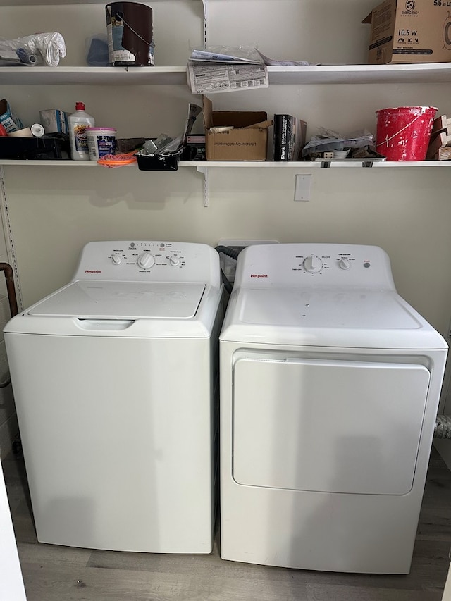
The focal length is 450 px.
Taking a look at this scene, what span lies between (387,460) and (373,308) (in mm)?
494

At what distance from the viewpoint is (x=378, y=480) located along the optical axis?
56.2 inches

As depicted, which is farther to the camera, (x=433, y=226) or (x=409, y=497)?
(x=433, y=226)

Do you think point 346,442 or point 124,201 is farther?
point 124,201

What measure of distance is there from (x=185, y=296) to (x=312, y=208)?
0.75 meters

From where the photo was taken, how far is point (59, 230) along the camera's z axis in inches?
82.3

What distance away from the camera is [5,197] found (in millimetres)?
2047

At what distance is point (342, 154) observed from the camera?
166cm

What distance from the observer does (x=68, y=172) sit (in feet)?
6.57

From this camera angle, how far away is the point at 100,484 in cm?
154

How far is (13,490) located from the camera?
6.29 feet

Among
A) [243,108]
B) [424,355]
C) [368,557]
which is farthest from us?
[243,108]

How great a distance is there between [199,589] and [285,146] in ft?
5.24

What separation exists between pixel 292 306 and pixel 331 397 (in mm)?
339

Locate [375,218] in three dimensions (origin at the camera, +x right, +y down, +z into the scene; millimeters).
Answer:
(666, -365, 1972)

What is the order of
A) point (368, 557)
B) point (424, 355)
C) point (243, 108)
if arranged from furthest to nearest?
point (243, 108) > point (368, 557) > point (424, 355)

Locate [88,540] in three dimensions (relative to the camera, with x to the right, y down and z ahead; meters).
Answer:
(-0.50, 0.88, 1.63)

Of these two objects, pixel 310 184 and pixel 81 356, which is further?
pixel 310 184

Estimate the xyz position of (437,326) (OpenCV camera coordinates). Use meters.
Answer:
(1.00, 0.12, 2.10)

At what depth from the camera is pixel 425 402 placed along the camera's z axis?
1.34 meters

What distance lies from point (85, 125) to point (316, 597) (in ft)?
6.27

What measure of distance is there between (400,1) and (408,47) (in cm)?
14

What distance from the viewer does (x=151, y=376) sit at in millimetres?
1392
